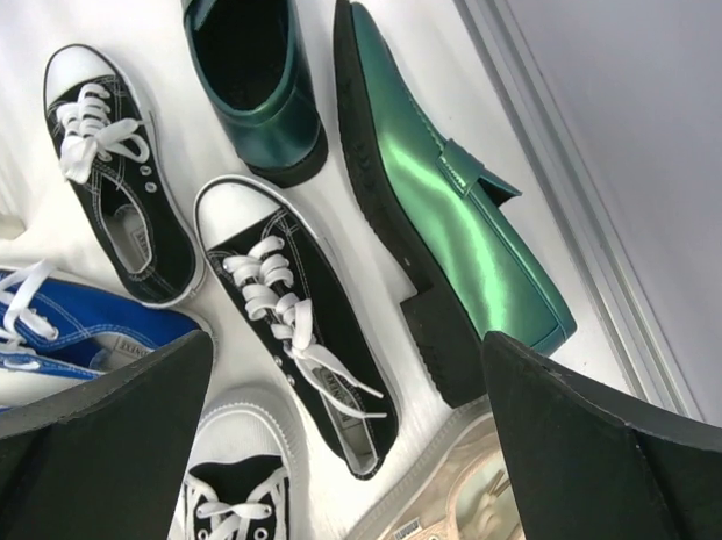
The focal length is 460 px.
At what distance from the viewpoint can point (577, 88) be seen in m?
0.38

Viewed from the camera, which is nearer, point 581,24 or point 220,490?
point 220,490

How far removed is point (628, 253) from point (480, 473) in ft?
0.68

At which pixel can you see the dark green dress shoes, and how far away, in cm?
(450, 215), 29.5 cm

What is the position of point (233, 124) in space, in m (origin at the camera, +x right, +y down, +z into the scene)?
(-0.087, -0.099, 0.309)

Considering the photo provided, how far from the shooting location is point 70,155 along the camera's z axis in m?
0.33

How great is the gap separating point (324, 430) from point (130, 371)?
250mm

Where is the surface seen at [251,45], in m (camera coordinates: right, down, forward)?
(-0.080, -0.164, 0.332)

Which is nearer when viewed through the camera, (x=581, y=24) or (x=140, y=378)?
(x=140, y=378)

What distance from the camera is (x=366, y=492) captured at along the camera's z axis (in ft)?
1.18

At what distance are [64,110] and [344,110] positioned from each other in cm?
23.7

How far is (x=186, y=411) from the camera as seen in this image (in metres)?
0.12

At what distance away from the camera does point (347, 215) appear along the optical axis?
38.4cm

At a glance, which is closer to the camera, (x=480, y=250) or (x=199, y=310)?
(x=480, y=250)

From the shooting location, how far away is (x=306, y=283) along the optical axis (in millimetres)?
334

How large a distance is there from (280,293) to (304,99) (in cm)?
13.8

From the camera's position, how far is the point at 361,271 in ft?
1.24

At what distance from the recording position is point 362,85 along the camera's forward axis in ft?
0.95
